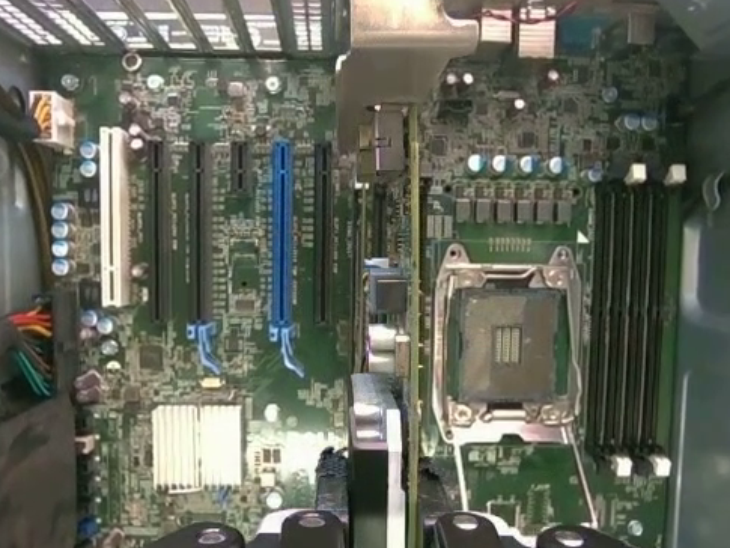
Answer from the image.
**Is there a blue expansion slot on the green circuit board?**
Yes, there is.

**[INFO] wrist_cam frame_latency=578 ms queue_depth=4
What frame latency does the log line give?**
578 ms

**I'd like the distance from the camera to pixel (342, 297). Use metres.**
0.301 metres

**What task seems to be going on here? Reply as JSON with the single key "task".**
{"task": "installing or removing a card in a desktop computer"}

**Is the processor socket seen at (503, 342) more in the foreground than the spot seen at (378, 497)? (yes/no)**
no

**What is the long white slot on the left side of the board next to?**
The long white slot is next to a black expansion slot on its right.

